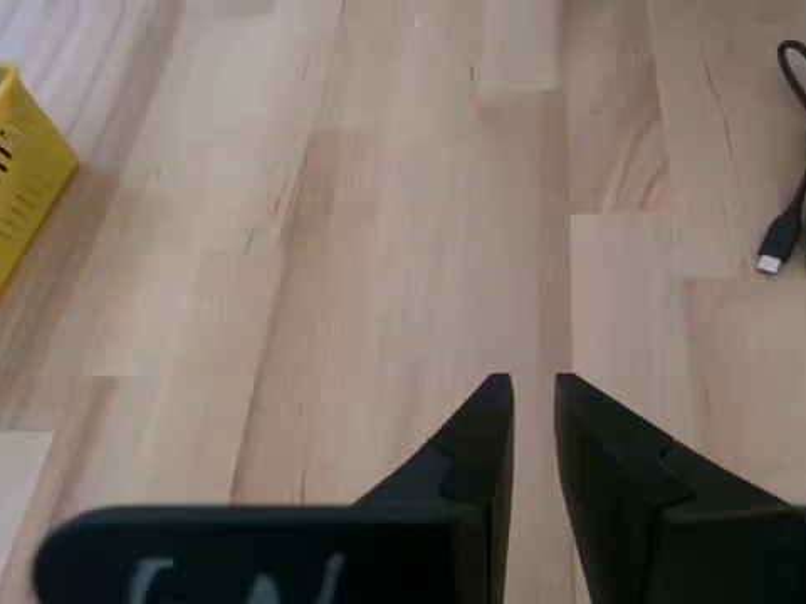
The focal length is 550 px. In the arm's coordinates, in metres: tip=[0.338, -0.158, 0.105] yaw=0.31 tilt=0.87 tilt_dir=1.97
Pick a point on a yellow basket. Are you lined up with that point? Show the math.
Yellow basket: at (9, 160)
Spot straight below the gripper: (546, 498)
Gap right in the image ≈ -0.257 m
Gap up in the image ≈ 0.161 m
Image right, in the arm's axes = (cos(yaw), sin(yaw)) = (cos(0.31), sin(0.31)) = (0.952, 0.305)
Image up, in the arm's axes = (-sin(yaw), cos(yaw)) = (-0.305, 0.952)
Move = gap right × image right + gap up × image up = -0.257 × (0.952, 0.305) + 0.161 × (-0.305, 0.952) = (-0.294, 0.075) m
Goal = tip + move = (0.338, -0.158) + (-0.294, 0.075) = (0.044, -0.083) m
Length of the move = √((-0.294)² + 0.075²) = 0.303 m
Lined up (within 0.02 m)? 0.303 ≥ 0.02, so no
